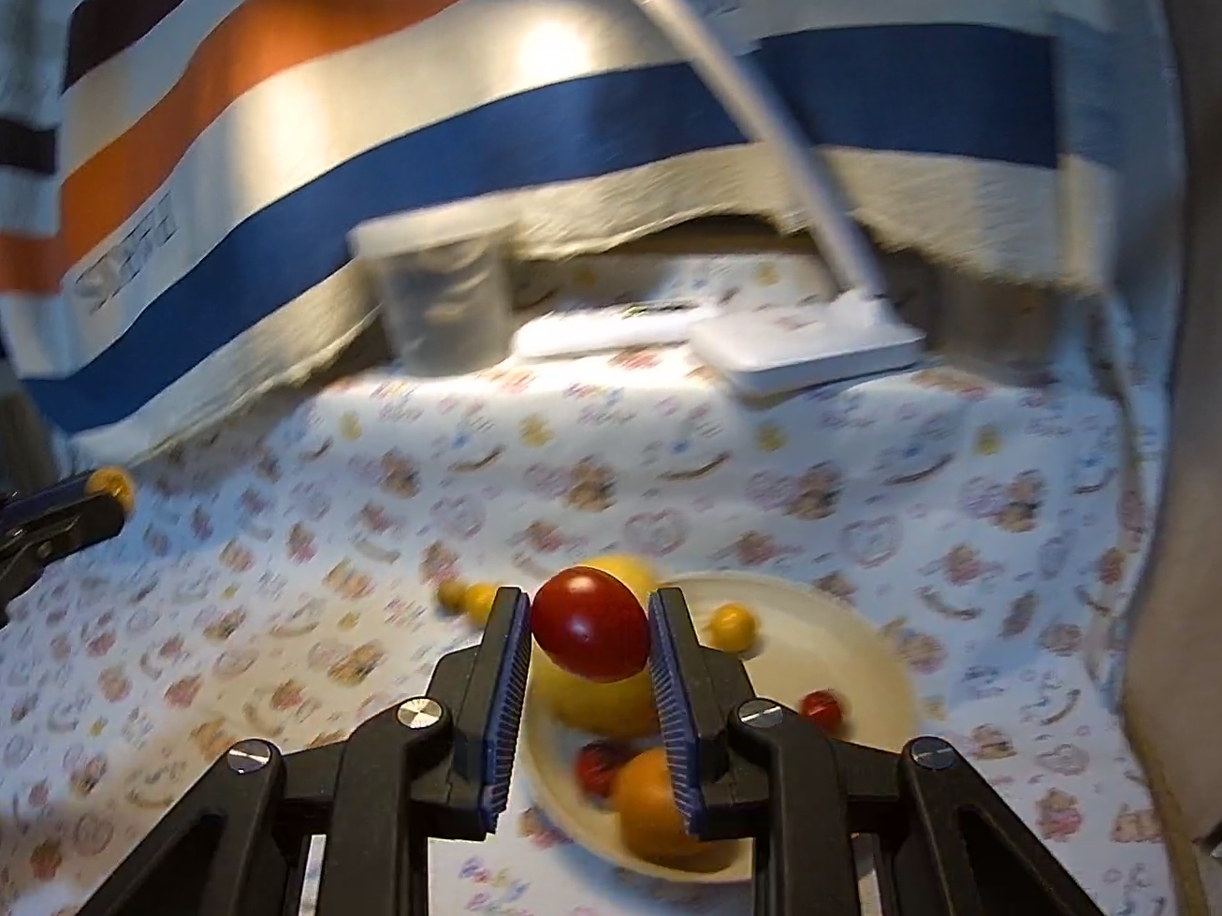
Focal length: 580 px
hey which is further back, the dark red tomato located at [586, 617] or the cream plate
The cream plate is the farther one.
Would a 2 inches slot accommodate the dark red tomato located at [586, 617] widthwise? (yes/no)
yes
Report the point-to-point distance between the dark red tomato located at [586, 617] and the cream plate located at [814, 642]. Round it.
Around 9 inches.
